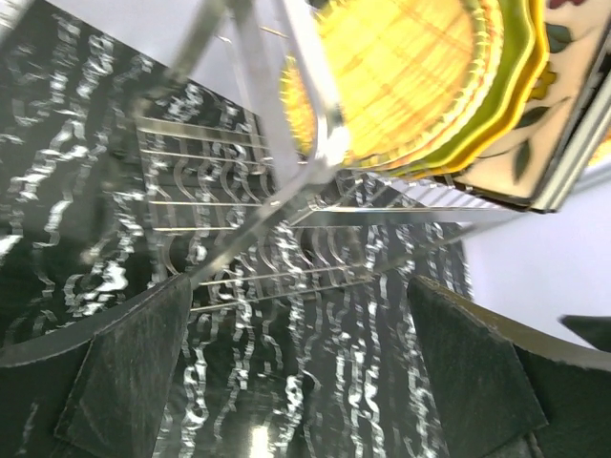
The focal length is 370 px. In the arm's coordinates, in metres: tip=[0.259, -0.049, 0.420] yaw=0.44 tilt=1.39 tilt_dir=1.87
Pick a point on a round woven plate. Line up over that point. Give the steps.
Round woven plate: pixel (414, 62)
Where the gripper would land: (102, 373)
Gap right in the image ≈ 0.104 m
Gap up in the image ≈ 0.204 m
Image right, in the arm's axes = (cos(yaw), sin(yaw)) = (cos(0.44), sin(0.44)) = (0.905, 0.426)
Image up, in the arm's axes = (-sin(yaw), cos(yaw)) = (-0.426, 0.905)
Move = gap right × image right + gap up × image up = 0.104 × (0.905, 0.426) + 0.204 × (-0.426, 0.905) = (0.007, 0.229) m
Goal = tip + move = (0.259, -0.049) + (0.007, 0.229) = (0.266, 0.180) m
Distance to move = √(0.007² + 0.229²) = 0.229 m
Lined up to begin with (within 0.02 m)? 0.229 ≥ 0.02, so no
